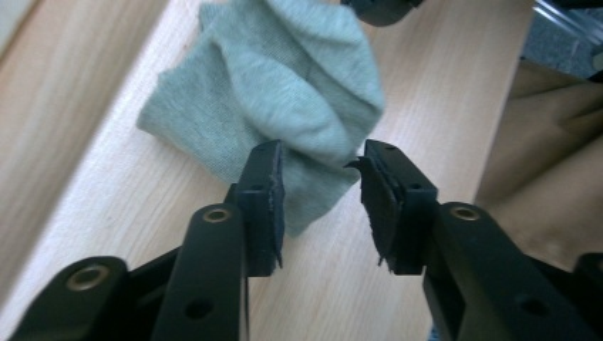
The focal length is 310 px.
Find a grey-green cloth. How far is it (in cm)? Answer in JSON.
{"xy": [273, 80], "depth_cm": 9.7}
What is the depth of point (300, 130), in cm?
9.4
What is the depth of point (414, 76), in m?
0.16
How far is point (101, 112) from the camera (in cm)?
12.8
